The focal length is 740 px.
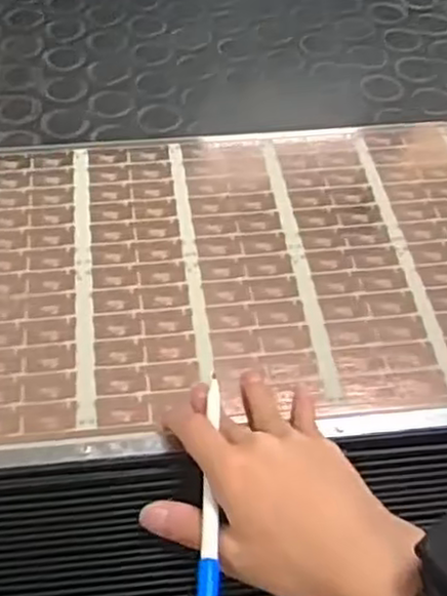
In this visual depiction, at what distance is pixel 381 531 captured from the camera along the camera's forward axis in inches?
14.75

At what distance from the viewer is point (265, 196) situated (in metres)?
0.632

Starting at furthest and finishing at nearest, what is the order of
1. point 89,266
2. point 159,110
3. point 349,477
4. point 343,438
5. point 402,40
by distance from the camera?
1. point 402,40
2. point 159,110
3. point 89,266
4. point 343,438
5. point 349,477

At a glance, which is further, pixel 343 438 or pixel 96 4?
pixel 96 4

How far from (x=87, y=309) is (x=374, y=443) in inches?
8.88

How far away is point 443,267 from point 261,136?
20.8 cm

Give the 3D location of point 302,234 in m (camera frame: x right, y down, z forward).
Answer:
(0.064, -0.052, 0.603)

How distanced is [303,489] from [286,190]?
1.019 feet

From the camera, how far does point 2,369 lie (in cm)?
50.6

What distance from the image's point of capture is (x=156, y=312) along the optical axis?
54.7 centimetres

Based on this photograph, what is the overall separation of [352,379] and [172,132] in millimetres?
309

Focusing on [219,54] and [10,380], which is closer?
[10,380]

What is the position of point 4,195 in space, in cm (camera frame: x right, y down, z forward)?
(-18.5, -8.6, 61.4)

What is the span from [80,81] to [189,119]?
0.120 m

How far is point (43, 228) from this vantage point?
1.948 ft

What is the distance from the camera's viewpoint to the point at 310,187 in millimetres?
636

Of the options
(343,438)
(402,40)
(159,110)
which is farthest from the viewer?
(402,40)

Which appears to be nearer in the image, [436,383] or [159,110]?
[436,383]

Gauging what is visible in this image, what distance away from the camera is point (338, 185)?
2.090 feet

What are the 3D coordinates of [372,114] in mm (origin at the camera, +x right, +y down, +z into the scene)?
(139, -173, 703)

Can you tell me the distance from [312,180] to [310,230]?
5.9 cm

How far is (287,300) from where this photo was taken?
55.9 centimetres

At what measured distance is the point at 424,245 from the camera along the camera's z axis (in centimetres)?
60.0
